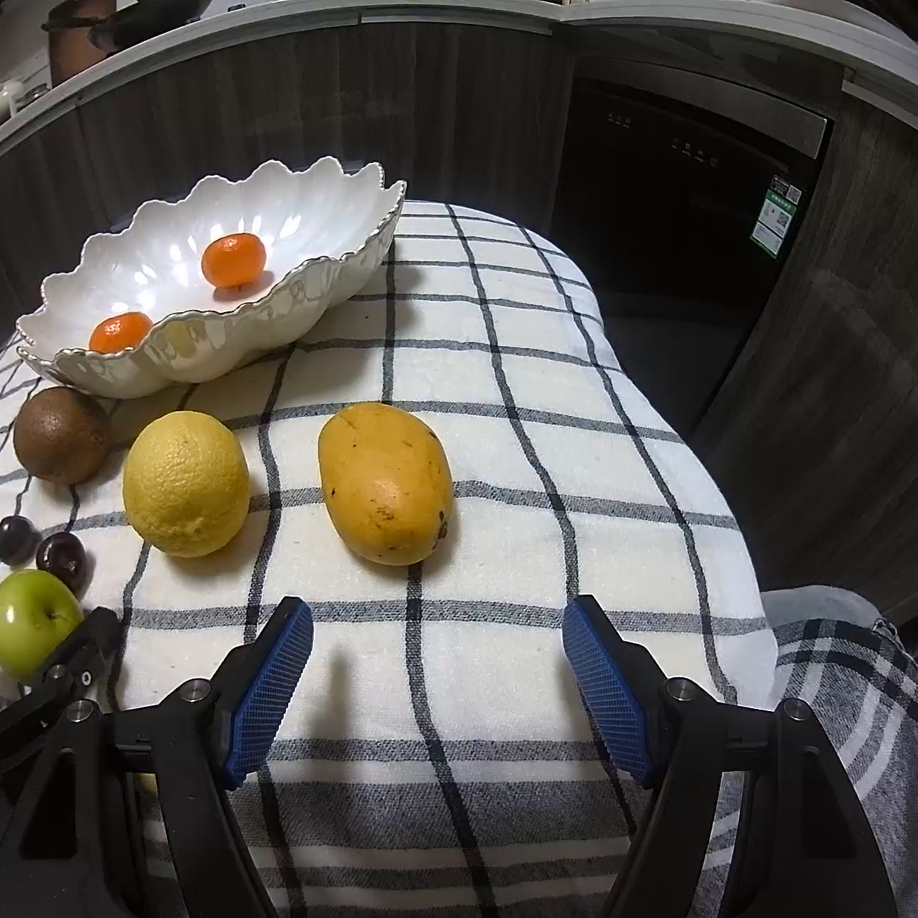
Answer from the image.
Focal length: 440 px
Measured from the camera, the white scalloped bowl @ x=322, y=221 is 0.30 meters away.
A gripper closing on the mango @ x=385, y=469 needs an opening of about 0.05 meters.
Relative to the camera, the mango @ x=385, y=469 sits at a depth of 0.15 meters.
